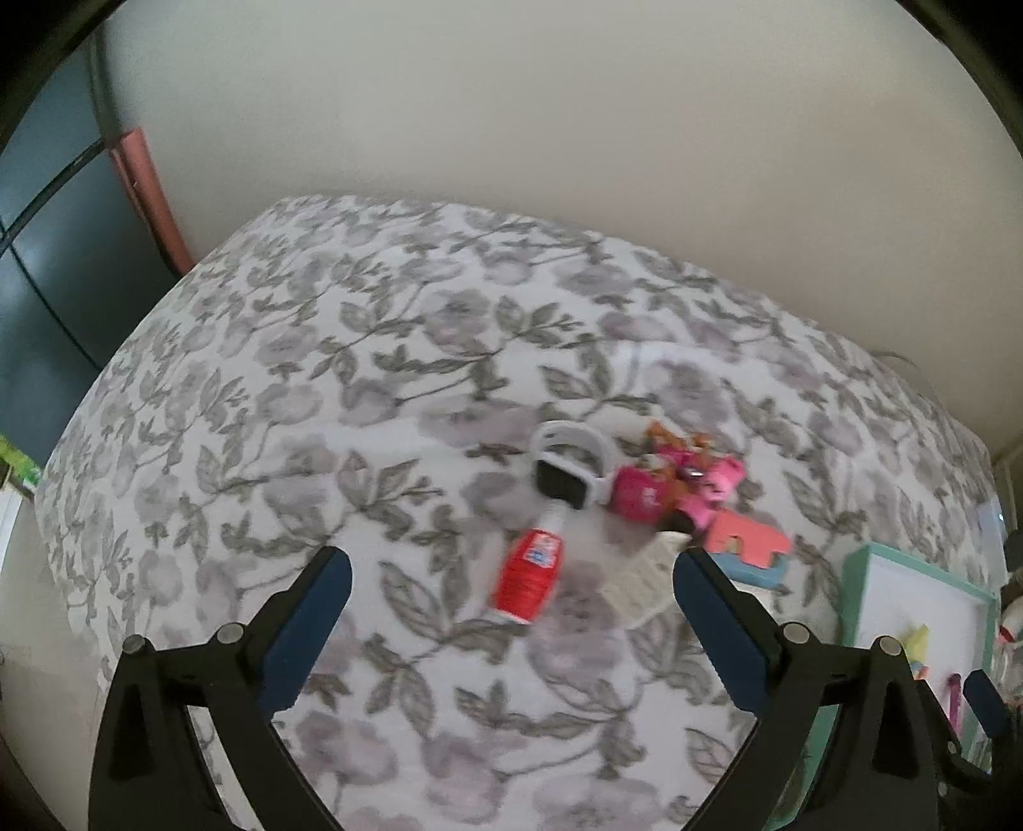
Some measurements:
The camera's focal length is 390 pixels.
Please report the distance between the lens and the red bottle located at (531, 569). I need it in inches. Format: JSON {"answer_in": 8.2}
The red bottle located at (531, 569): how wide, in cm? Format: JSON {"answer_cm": 3.0}
